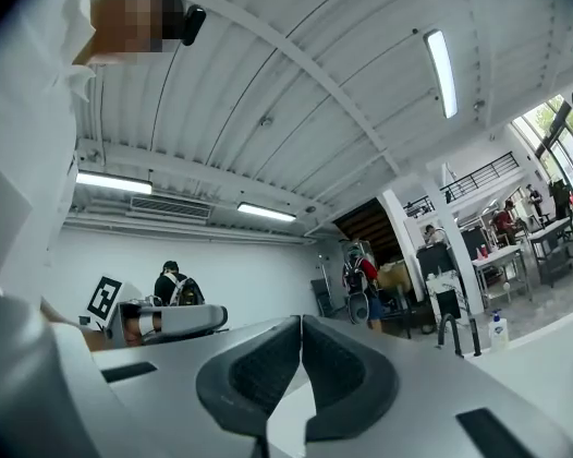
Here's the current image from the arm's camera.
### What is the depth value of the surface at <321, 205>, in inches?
143.6

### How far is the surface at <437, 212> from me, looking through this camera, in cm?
218.2

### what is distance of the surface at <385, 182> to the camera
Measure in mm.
2877

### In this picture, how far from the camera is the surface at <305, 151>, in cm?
222.0

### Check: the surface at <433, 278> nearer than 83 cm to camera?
no

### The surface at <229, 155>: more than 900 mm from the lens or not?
yes

